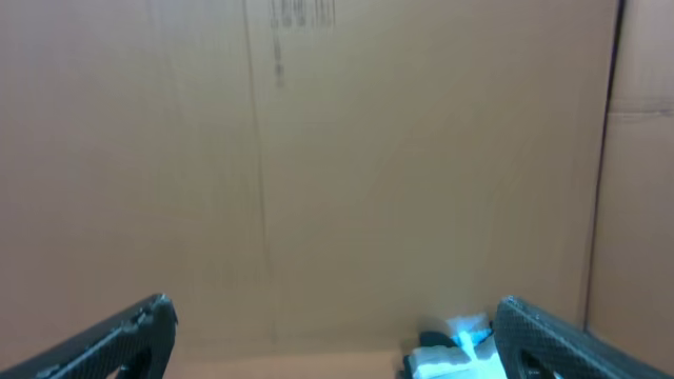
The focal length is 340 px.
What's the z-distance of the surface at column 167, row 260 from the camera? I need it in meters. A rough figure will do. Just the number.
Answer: 0.66
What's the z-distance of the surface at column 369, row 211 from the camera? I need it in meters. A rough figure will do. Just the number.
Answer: 0.66
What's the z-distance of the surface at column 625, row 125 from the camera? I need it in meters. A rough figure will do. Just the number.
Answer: 0.61
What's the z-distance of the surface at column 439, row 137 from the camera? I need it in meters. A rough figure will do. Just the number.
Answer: 0.63
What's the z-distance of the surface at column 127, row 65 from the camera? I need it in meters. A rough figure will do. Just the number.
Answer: 0.57
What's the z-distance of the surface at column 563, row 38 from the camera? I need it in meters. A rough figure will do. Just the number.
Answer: 0.60
